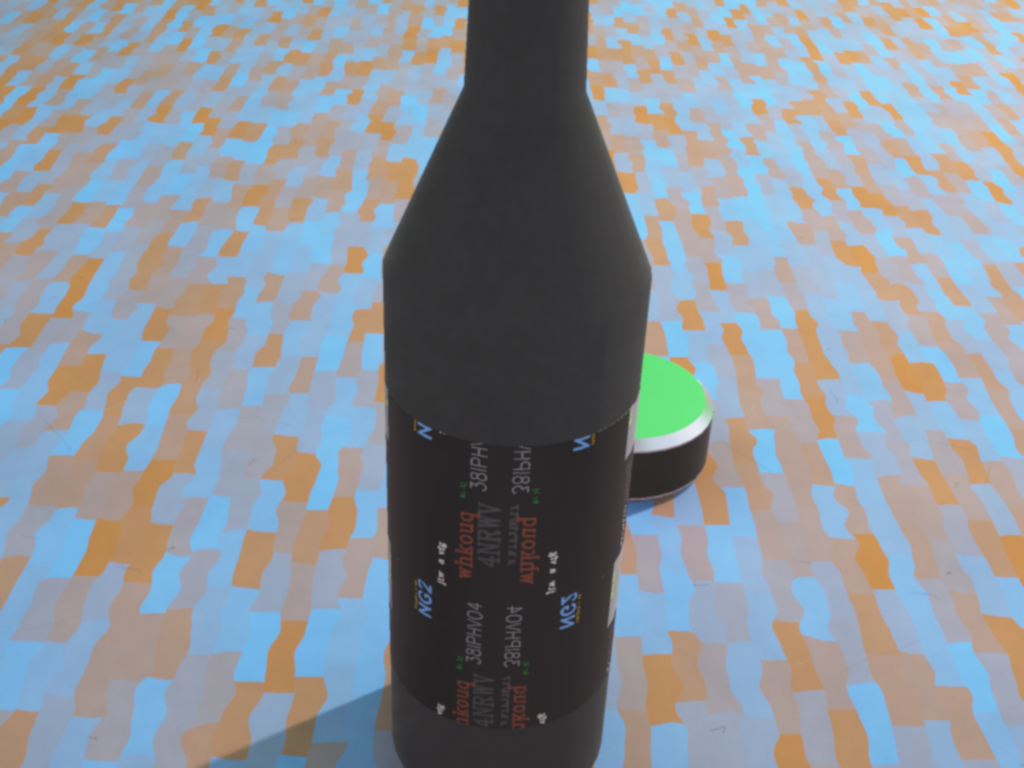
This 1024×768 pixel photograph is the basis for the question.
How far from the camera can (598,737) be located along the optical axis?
432 millimetres

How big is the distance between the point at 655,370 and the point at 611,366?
26.3 cm

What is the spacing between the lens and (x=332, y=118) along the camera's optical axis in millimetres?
964

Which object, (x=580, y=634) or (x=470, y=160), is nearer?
(x=470, y=160)

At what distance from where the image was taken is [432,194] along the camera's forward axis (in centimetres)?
32.5

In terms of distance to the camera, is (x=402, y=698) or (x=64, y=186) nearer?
(x=402, y=698)

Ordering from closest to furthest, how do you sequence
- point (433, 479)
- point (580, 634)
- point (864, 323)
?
1. point (433, 479)
2. point (580, 634)
3. point (864, 323)

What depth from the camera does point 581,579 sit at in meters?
0.373

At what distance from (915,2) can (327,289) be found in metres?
0.874

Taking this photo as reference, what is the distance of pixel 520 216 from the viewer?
0.314 metres

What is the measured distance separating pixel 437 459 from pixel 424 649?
0.248ft

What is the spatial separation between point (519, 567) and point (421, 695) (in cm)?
7.0

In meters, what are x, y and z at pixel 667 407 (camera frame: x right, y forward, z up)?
(0.071, 0.568, -0.011)

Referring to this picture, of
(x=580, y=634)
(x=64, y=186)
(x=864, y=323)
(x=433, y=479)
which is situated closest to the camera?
(x=433, y=479)

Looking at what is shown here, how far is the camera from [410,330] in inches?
13.11

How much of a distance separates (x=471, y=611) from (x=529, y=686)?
0.036 metres

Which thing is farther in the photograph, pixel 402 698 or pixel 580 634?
pixel 402 698

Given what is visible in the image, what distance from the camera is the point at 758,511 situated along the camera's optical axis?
0.562 metres

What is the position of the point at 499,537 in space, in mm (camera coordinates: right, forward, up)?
(-4, 355, -44)

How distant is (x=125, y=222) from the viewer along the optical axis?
793mm

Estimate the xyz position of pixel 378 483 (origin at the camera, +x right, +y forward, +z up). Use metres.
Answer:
(-0.061, 0.570, -0.046)

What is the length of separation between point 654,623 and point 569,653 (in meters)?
0.118

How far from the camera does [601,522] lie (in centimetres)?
36.7
